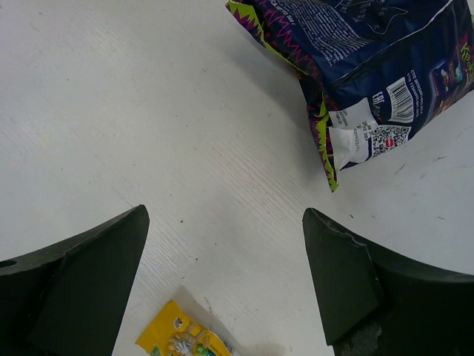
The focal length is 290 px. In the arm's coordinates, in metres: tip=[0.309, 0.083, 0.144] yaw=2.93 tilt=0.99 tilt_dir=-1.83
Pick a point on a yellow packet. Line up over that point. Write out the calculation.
Yellow packet: pixel (173, 334)
Going straight down, the gripper lands at: (222, 213)
Error right in the image ≈ -0.041 m
Error up in the image ≈ -0.101 m
Image right, in the arm's axes = (cos(yaw), sin(yaw)) = (cos(2.93), sin(2.93)) = (-0.978, 0.210)
Image up, in the arm's axes = (-sin(yaw), cos(yaw)) = (-0.210, -0.978)
Move = error right × image right + error up × image up = -0.041 × (-0.978, 0.210) + (-0.101) × (-0.210, -0.978) = (0.061, 0.090) m
New position = tip + move = (0.309, 0.083) + (0.061, 0.090) = (0.370, 0.173) m
Length of the move = √(0.061² + 0.090²) = 0.109 m
Lined up to begin with (within 0.02 m)? 0.109 ≥ 0.02, so no
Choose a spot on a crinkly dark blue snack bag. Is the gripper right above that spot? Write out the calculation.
Crinkly dark blue snack bag: pixel (382, 66)
Going straight down, the gripper lands at: (222, 213)
Error right in the image ≈ 0.110 m
Error up in the image ≈ 0.103 m
Image right, in the arm's axes = (cos(yaw), sin(yaw)) = (cos(2.93), sin(2.93)) = (-0.978, 0.210)
Image up, in the arm's axes = (-sin(yaw), cos(yaw)) = (-0.210, -0.978)
Move = error right × image right + error up × image up = 0.110 × (-0.978, 0.210) + 0.103 × (-0.210, -0.978) = (-0.129, -0.078) m
New position = tip + move = (0.309, 0.083) + (-0.129, -0.078) = (0.180, 0.005) m
Length of the move = √((-0.129)² + (-0.078)²) = 0.151 m
Lined up (within 0.02 m)? 0.151 ≥ 0.02, so no
